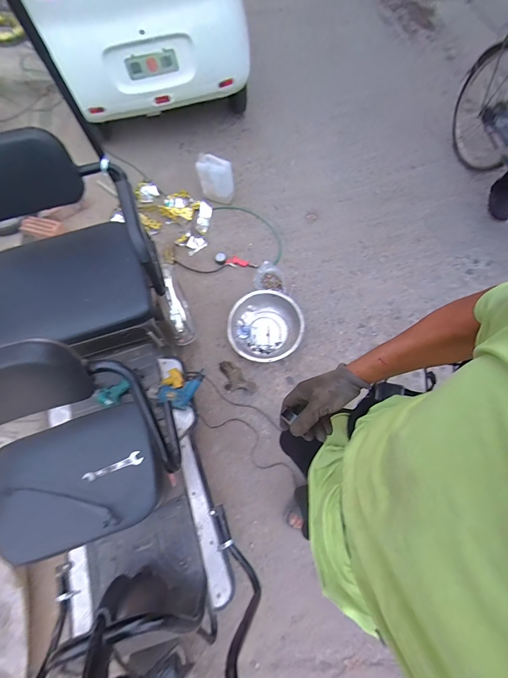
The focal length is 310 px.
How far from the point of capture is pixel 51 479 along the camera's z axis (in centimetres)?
85.4

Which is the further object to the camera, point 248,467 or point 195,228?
point 195,228

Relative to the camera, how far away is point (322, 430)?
0.53 metres

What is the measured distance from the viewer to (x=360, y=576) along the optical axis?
370mm

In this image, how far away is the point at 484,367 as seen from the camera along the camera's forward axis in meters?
0.26

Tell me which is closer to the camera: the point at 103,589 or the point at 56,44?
the point at 103,589

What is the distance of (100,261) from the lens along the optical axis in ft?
4.31

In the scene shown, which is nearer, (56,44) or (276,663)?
(276,663)

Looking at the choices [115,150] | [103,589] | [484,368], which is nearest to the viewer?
[484,368]

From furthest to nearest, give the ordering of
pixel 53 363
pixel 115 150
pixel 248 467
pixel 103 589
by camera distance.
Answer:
pixel 115 150 → pixel 248 467 → pixel 103 589 → pixel 53 363

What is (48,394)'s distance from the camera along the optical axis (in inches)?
28.60

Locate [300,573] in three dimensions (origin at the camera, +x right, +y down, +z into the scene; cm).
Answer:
(19.1, 96.3, 127.9)

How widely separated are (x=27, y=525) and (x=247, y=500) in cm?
82.4

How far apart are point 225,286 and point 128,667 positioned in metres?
1.52

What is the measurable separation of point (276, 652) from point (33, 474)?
43.99 inches

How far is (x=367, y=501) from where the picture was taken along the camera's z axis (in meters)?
0.38

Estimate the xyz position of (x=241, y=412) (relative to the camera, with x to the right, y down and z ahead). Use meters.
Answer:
(-0.062, 0.353, 1.493)

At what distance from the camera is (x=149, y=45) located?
1.72 meters

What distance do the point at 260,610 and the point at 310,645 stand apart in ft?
0.74

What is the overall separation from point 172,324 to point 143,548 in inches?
34.54

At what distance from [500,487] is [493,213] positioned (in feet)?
7.74

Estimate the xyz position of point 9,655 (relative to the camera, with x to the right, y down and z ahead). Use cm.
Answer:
(-85.3, 110.3, 108.6)

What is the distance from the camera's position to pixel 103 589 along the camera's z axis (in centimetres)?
109.6
